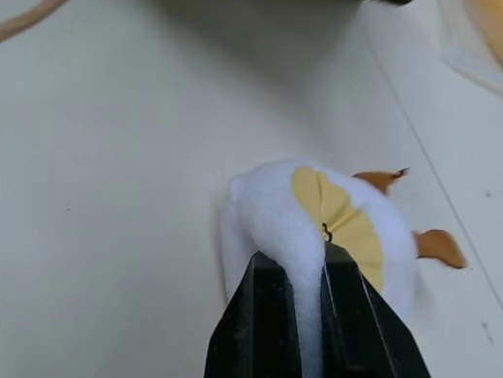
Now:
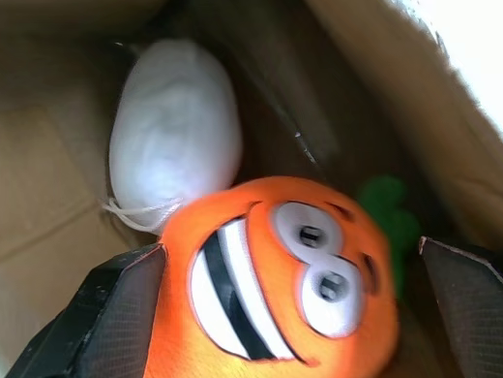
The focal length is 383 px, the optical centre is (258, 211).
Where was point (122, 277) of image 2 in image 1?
on the gripper
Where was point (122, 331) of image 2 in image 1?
on the gripper
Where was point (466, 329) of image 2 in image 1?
on the gripper
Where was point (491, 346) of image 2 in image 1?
on the gripper
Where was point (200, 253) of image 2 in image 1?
moved
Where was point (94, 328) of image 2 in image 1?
on the gripper
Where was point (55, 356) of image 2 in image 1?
on the gripper
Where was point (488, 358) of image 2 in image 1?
on the gripper
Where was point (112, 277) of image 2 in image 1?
on the gripper
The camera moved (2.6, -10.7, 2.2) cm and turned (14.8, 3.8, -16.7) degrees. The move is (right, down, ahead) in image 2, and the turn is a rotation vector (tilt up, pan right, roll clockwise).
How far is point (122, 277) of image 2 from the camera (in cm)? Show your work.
Same point in image 1: it moves with the camera, so can't triangulate
Depth by eye ≈ 7.7 cm
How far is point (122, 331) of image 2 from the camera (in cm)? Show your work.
Same point in image 1: it moves with the camera, so can't triangulate
Depth by eye ≈ 7.6 cm
